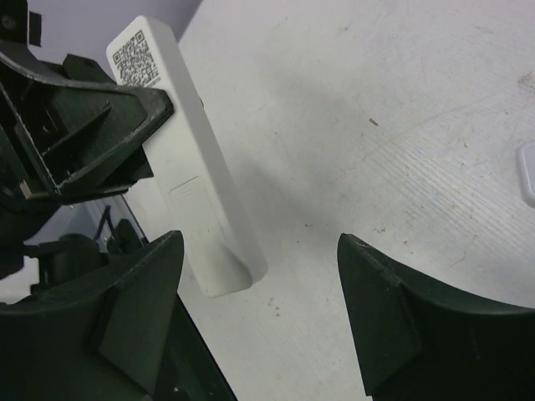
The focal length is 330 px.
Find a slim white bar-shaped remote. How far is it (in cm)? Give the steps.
Position in the image: (223, 251)
Edges: (130, 24), (238, 290)
Apparent size = √((238 - 130)² + (290 - 24)²) = 287 px
Physical size ≈ 14.9 cm
Depth = focal length × physical size / apparent size = 330 × 14.9 / 287 = 17.1 cm
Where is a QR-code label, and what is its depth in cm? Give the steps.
Position in the image: (132, 58)
Edges: (126, 42), (144, 86)
Apparent size = √((144 - 126)² + (86 - 42)²) = 48 px
Physical size ≈ 2.6 cm
Depth = focal length × physical size / apparent size = 330 × 2.6 / 48 = 17.9 cm
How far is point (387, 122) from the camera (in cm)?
33.6
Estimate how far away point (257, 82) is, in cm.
44.9
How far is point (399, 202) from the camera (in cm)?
31.7
